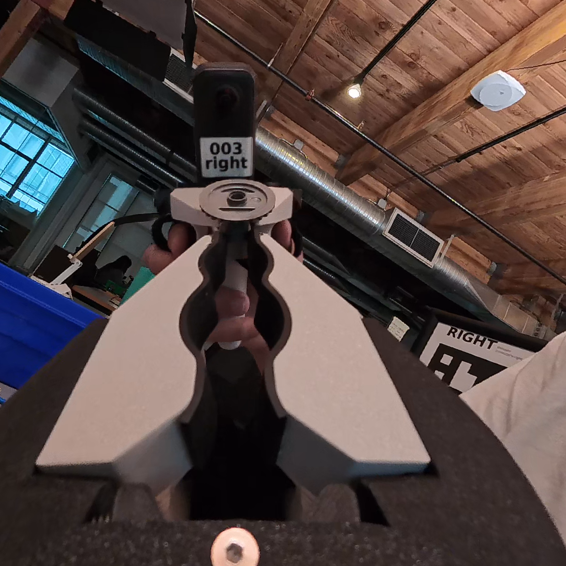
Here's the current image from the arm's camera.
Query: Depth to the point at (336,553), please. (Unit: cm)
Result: 5.1 centimetres.
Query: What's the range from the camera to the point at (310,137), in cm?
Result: 460.1 centimetres.
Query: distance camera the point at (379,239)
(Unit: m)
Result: 4.308 metres.
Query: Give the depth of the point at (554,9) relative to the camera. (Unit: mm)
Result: 2432 millimetres.
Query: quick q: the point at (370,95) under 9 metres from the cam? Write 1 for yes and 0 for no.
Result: 1
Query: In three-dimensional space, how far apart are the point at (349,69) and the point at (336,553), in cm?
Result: 397.2 centimetres.
